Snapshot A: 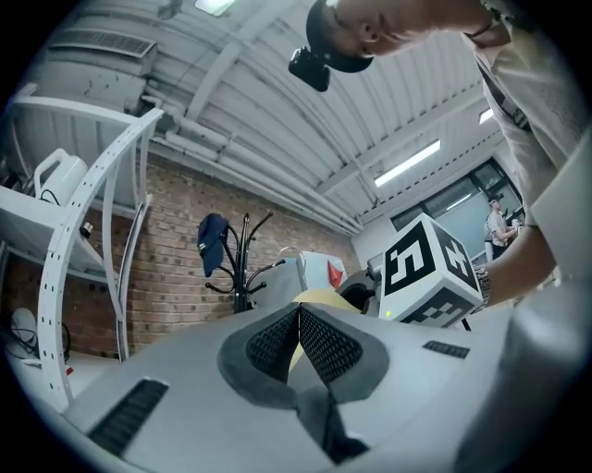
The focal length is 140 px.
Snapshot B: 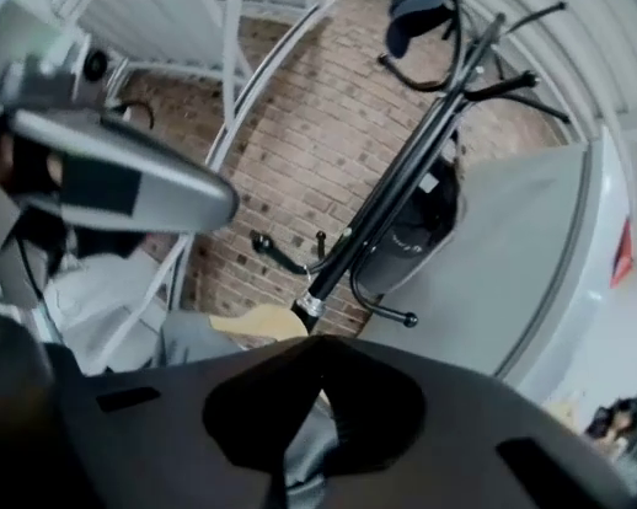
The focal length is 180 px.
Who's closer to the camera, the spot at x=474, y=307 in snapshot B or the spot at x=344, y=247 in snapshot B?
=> The spot at x=344, y=247 in snapshot B
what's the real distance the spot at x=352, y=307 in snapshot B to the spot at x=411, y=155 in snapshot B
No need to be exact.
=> 2 ft
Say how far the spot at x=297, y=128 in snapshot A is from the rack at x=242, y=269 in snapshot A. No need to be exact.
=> 5 ft
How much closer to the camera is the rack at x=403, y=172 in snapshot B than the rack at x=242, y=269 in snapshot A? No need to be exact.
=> 1 ft
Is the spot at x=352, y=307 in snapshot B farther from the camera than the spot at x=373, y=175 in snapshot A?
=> No
